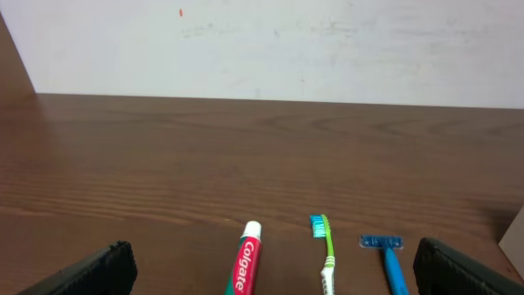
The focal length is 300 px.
Sideways distance, fingertips to the blue razor? A rough figure will do.
Answer:
12 cm to the right
Should the hand be moved left or right to match up with the toothpaste?
Answer:
left
How far do I need to slide sideways to line up with the green toothbrush? A rough figure will do.
Answer:
5 cm to the right
How far ahead, along the approach direction, is the green toothbrush from the gripper fingers? A rough figure will do.
Answer:
18 cm
image from the wrist: is it up or down to get on the toothpaste
Answer:
down
